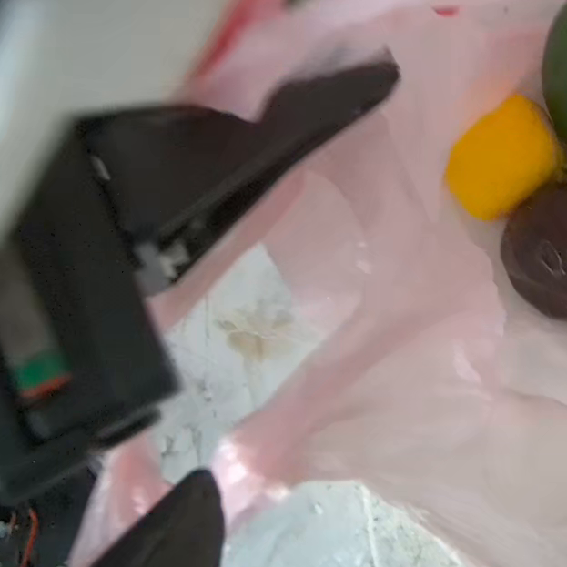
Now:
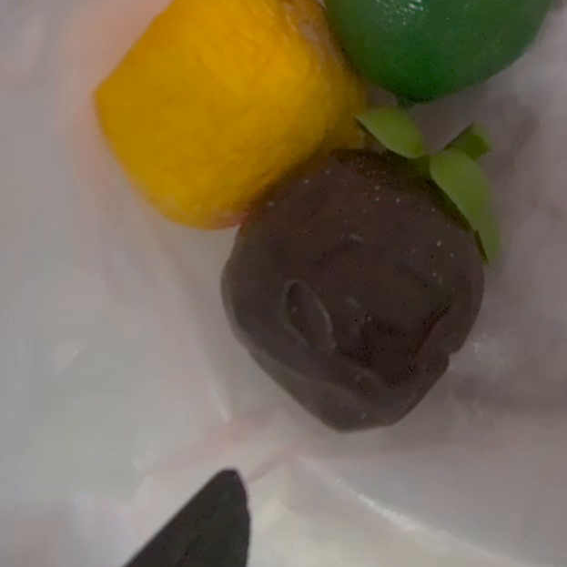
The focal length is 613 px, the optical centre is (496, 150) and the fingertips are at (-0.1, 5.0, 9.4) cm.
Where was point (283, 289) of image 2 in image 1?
[540, 244]
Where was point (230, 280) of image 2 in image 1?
[504, 246]
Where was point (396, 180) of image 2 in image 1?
out of view
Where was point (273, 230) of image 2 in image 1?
[530, 220]
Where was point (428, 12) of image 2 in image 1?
out of view
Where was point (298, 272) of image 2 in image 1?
[545, 237]
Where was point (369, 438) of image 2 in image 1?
out of view
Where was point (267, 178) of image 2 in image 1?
[523, 196]
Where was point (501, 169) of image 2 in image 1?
out of view
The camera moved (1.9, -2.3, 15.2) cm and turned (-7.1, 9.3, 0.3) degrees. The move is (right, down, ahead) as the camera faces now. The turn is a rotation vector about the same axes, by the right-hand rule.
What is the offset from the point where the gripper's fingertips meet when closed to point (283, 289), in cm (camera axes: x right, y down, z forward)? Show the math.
Match in image 1: (540, 244)
Lens distortion: small
Corrected for the turn = (540, 244) rotated by (7.1, -9.3, -0.3) degrees = (440, 167)
Disparity in x = 440 − 283 = 157 px
Pixels from centre = 440 − 496 = -56 px
Depth = (focal length × move right − pixels from centre × move ahead) / disparity = (613 × 1.9 − (-56) × 15.2) / 157 = (1164.7 − (-851.2)) / 157 = 2015.9 / 157 = 12.8 cm
Right of the camera ≈ -4.5 cm
Down from the camera ≈ 2.7 cm
Offset = (right, down, depth) − fingertips = (-4.5, 2.7, 12.8) − (-0.1, 5.0, 9.4) = (-4.4, -2.3, 3.4) cm
Between the fingers? no
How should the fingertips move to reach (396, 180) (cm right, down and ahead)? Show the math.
Match in image 1: out of view, so can't triangulate
Estimated depth ≈ 14.6 cm
Right of the camera = (x − centre x) × depth / focal length = (396 − 496) × 14.6 / 613 = -2.4 cm
Down from the camera = (y − centre y) × depth / focal length = (180 − 150) × 14.6 / 613 = 0.7 cm
Offset = (right, down, depth) − fingertips = (-2.4, 0.7, 14.6) − (-0.1, 5.0, 9.4) = (-2.3, -4.3, 5.2) cm
Between the fingers? no
